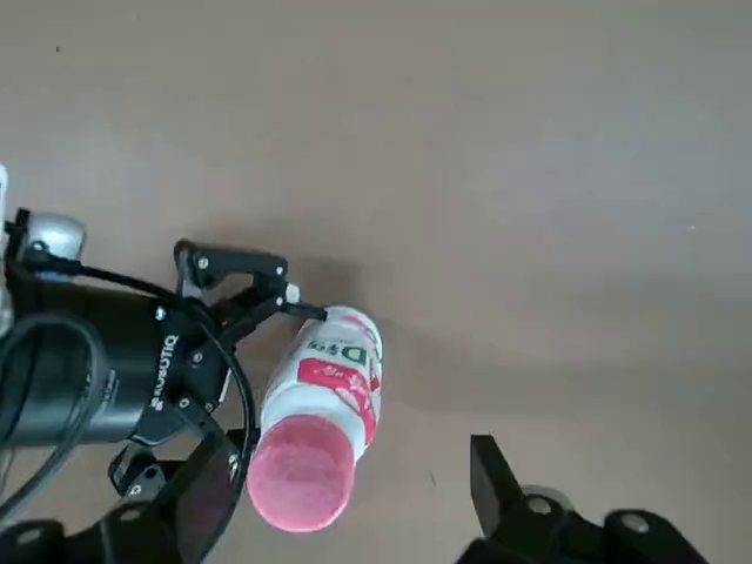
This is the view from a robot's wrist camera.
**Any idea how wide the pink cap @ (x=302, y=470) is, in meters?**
It measures about 0.041 meters.

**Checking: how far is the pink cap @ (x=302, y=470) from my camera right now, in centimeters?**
About 17.3 centimeters from the camera.

